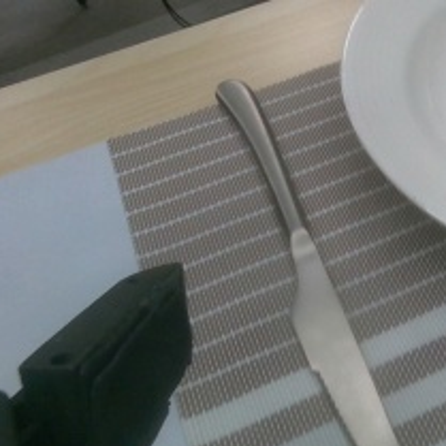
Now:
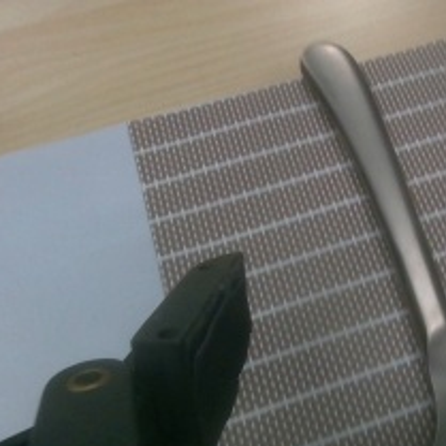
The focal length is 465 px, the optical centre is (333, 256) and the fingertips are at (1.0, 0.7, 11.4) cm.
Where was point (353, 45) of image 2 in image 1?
[255, 82]
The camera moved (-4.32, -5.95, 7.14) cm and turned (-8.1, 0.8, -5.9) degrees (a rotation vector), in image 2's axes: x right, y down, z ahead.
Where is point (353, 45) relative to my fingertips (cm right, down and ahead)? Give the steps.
Same point in image 1: (255, 82)
Lens distortion: small
Corrected for the turn = (255, 82) rotated by (8.1, -0.8, 5.9) degrees = (266, -6)
Parallax in x = 266 - 353 = -87 px
Pixels from centre = 266 - 333 = -67 px
Depth = (focal length × move right - pixels from centre × move ahead) / parallax = (465 × (-4.32) - (-67) × 7.14) / (-87) = (-2008.8 - (-478.38)) / (-87) = -1530.42 / (-87) = 17.6 cm
Right of the camera = (x - centre x) × depth / focal length = (353 - 333) × 17.6 / 465 = 0.8 cm
Down from the camera = (y - centre y) × depth / focal length = (45 - 256) × 17.6 / 465 = -8.0 cm
From the fingertips = (right, down, depth) - fingertips = (0.8, -8.0, 17.6) - (1.0, 0.7, 11.4) = (-0.2, -8.7, 6.2) cm
If I closed now, would that point be between the fingertips? no
